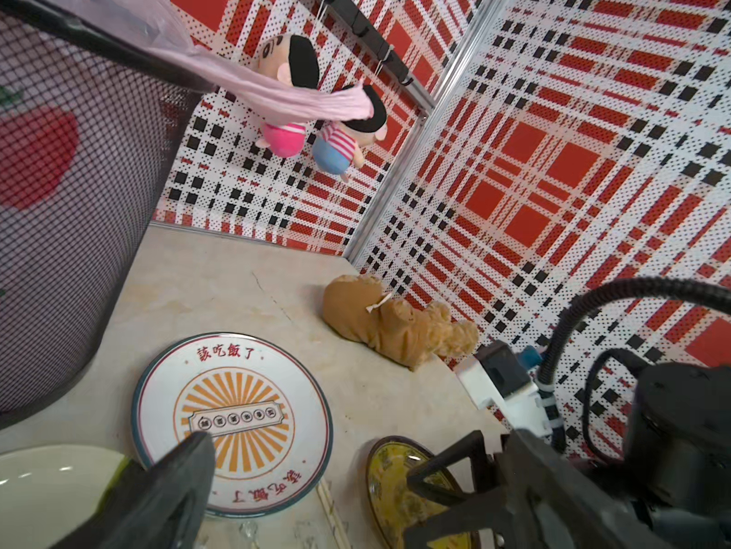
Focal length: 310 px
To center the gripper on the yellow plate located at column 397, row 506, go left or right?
Right.

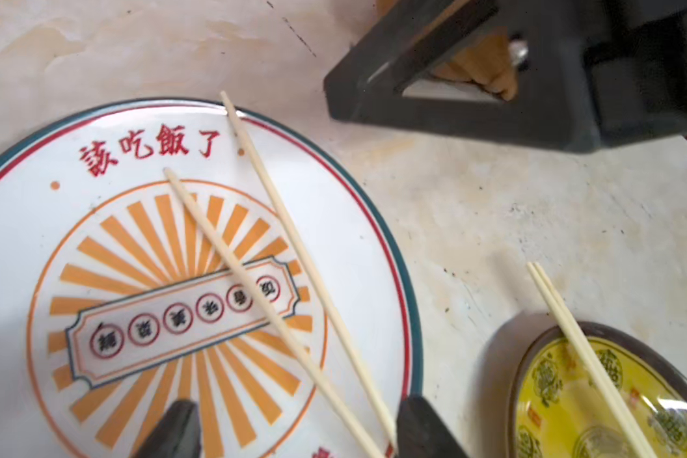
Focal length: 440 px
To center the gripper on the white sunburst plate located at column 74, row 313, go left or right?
Left.

